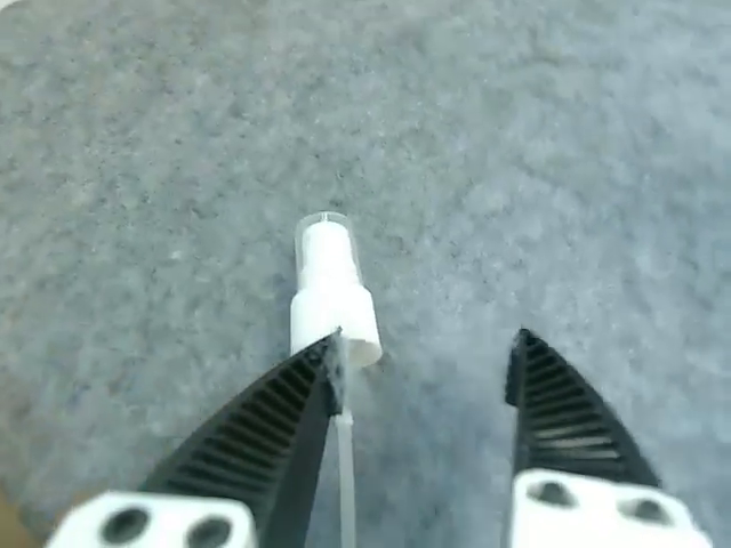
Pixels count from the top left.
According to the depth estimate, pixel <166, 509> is 7.7cm from the camera.
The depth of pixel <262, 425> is 10.2cm.
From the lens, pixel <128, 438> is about 14.6cm away.
